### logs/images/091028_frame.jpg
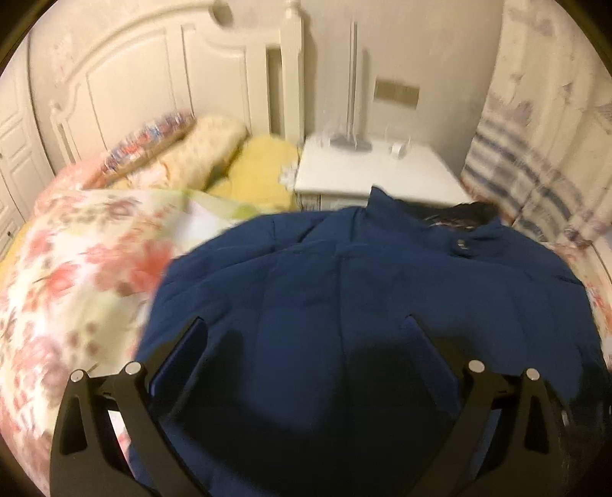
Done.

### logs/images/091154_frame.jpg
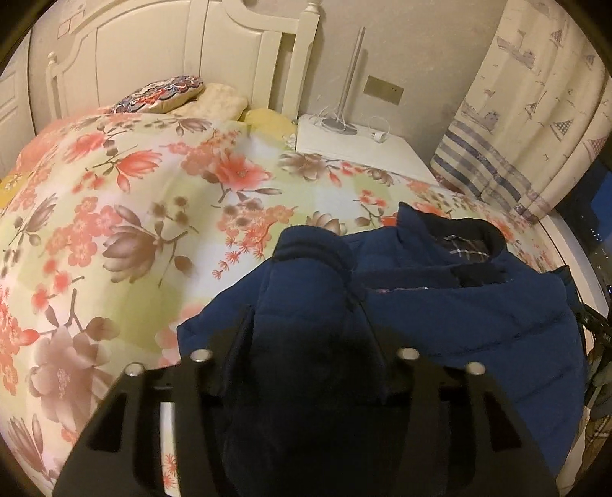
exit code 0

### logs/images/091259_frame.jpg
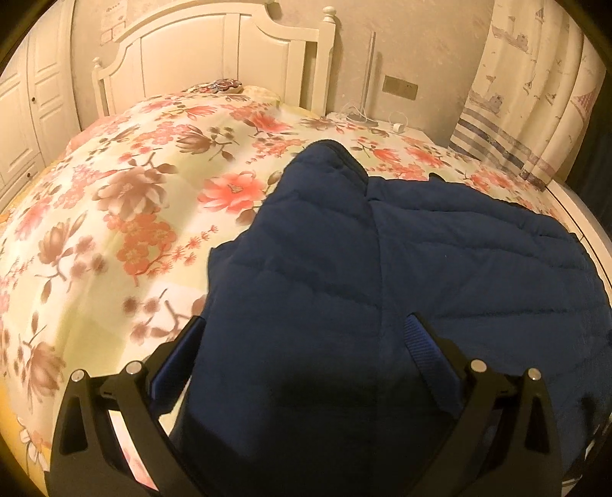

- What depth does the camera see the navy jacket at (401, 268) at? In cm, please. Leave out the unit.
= 12.4
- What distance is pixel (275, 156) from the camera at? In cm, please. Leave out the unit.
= 30.2
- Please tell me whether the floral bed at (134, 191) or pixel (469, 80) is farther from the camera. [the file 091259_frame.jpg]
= pixel (469, 80)
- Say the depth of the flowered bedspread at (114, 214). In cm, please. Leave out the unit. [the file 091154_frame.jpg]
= 15.2
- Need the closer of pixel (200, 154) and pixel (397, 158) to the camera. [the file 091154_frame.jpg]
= pixel (200, 154)
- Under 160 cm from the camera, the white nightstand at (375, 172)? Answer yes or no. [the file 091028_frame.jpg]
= yes
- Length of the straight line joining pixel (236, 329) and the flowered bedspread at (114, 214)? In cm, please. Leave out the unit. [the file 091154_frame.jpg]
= 15.9
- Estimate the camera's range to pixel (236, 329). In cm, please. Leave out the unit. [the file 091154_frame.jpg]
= 9.4
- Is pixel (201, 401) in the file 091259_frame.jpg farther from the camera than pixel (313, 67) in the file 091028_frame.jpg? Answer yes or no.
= no
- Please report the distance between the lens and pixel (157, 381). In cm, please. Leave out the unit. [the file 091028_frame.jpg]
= 6.1
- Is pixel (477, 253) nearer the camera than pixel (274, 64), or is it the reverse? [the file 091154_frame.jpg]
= pixel (477, 253)
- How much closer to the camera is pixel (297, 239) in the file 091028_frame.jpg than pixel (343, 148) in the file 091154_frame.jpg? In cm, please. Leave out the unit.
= 53.1
